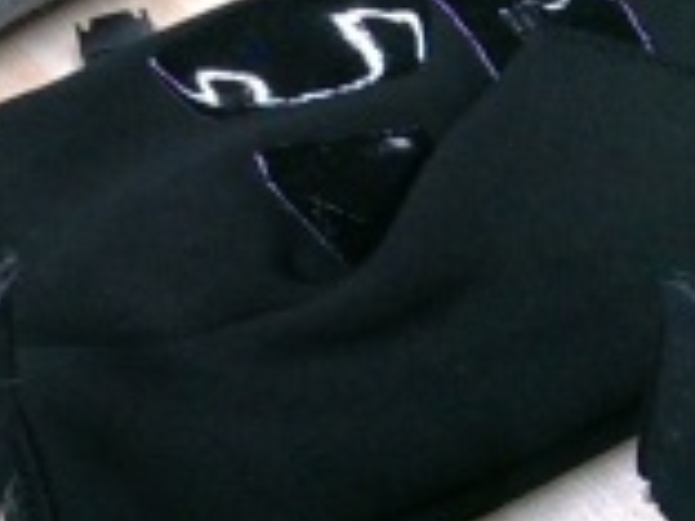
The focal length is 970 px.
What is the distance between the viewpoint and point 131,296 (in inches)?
5.26

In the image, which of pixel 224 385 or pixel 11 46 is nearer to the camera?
pixel 224 385

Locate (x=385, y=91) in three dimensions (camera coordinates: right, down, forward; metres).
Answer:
(0.006, -0.027, 0.158)

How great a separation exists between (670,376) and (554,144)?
0.060m

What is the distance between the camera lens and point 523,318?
0.437ft

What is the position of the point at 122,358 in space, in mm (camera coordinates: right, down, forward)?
(-30, 13, 127)

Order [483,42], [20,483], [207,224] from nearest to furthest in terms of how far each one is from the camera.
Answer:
1. [20,483]
2. [207,224]
3. [483,42]

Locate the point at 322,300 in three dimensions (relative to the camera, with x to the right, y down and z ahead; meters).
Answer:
(-0.004, 0.005, 0.134)

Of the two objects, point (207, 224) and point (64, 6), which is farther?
point (64, 6)

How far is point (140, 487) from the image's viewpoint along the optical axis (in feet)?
0.391

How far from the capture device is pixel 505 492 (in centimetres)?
12.9

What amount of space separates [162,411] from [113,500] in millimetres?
13

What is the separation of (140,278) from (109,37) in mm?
59

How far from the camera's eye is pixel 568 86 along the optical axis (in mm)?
155

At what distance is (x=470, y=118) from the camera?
0.151 metres

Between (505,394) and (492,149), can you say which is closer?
(505,394)

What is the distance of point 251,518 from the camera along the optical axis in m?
0.121

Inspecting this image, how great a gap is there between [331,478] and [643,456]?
3.8 cm

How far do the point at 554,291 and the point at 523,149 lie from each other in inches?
0.95

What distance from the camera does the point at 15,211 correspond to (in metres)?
0.139

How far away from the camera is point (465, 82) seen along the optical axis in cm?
15.8

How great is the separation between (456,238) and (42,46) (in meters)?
0.089

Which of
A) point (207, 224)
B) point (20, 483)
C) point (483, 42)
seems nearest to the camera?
point (20, 483)
